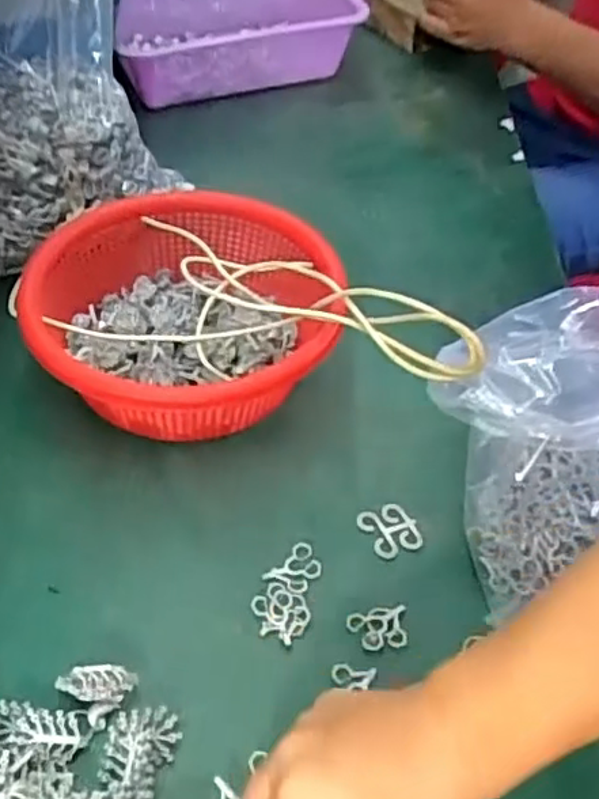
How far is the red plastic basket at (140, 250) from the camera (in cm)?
57.2
